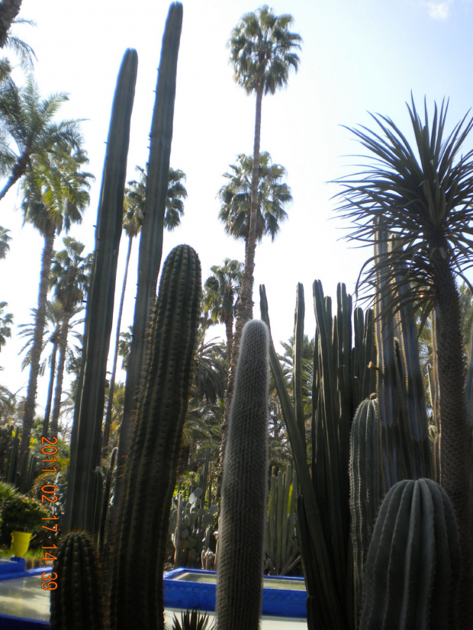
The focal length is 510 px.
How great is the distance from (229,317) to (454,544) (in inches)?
750

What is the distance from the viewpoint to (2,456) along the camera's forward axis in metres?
15.6

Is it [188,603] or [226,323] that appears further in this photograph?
[226,323]

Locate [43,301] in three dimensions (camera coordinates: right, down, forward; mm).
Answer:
(-7281, -503, 19062)

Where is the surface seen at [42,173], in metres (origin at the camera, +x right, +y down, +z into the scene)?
(-6.25, -4.55, 16.30)

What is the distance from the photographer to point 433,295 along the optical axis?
11.7ft

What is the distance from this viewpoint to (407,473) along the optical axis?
13.0 ft

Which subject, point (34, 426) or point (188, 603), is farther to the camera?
point (34, 426)

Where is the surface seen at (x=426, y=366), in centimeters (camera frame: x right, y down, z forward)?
(746, 203, 1992)

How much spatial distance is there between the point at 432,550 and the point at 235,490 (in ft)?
4.33

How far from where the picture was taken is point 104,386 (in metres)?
4.85

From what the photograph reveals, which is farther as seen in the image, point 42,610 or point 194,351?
point 42,610

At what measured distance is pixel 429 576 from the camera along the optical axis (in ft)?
7.97

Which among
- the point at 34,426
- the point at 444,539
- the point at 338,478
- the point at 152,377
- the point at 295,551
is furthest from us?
the point at 34,426

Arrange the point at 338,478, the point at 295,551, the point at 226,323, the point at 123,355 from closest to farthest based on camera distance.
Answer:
1. the point at 338,478
2. the point at 295,551
3. the point at 226,323
4. the point at 123,355

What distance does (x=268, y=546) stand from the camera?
9.95 m

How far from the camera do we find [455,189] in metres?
3.60

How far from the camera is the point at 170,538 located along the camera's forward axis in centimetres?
1195

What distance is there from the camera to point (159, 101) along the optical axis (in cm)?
554

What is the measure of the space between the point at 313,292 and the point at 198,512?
8.10 metres

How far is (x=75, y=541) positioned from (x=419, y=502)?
2.01 metres

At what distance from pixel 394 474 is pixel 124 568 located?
212 cm

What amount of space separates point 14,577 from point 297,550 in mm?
5228
